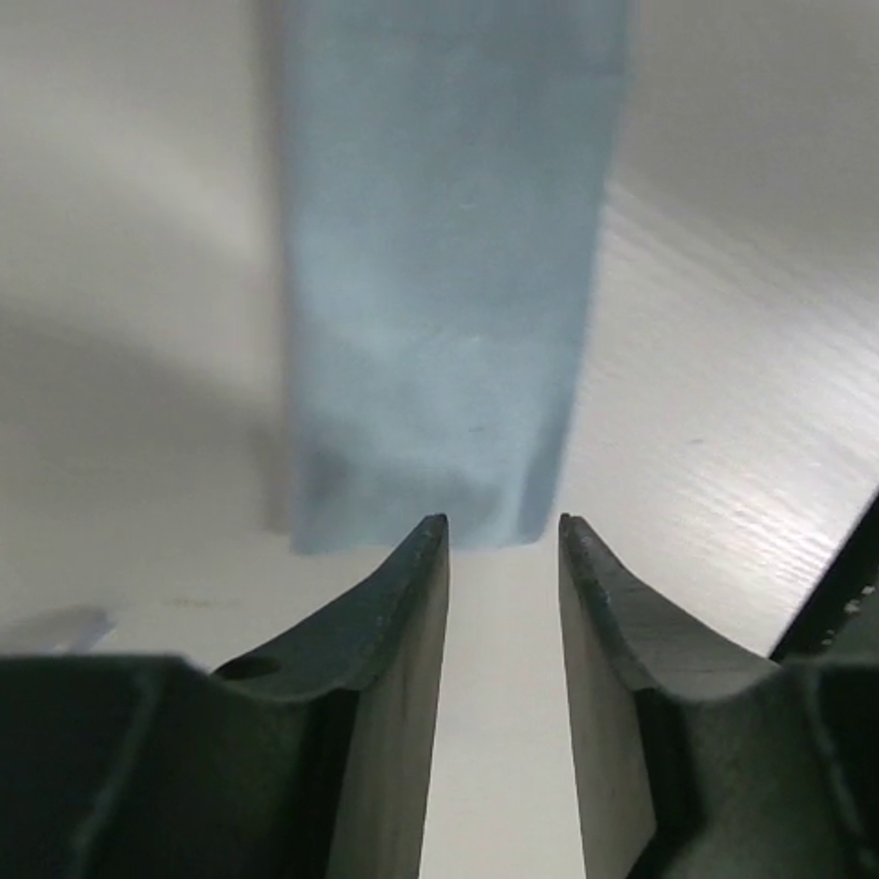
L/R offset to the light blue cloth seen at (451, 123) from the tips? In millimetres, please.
Left 10 millimeters.
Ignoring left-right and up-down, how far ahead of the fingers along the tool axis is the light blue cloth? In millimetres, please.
Roughly 65 millimeters.
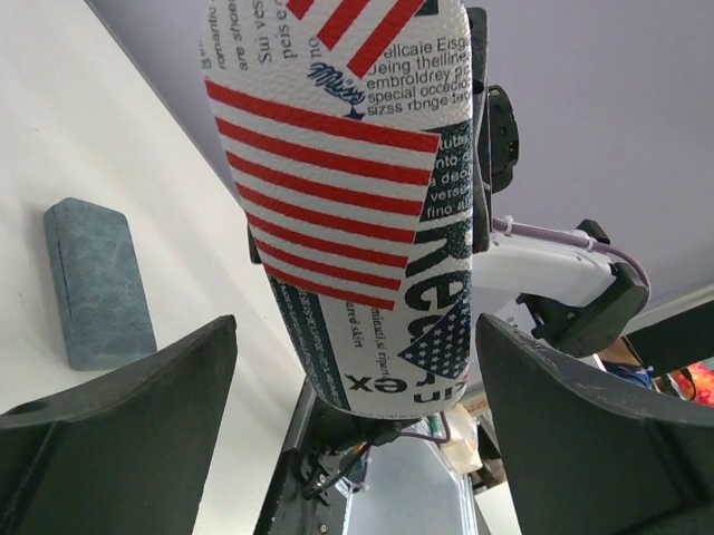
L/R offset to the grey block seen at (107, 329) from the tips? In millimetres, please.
Left 211 millimeters.
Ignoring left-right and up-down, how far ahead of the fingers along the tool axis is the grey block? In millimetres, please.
Roughly 113 millimeters.
